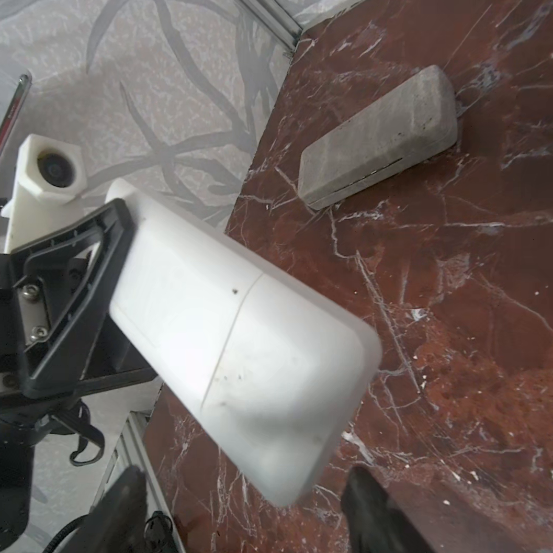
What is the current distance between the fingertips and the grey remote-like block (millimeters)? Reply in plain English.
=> Around 321 mm, I'd say.
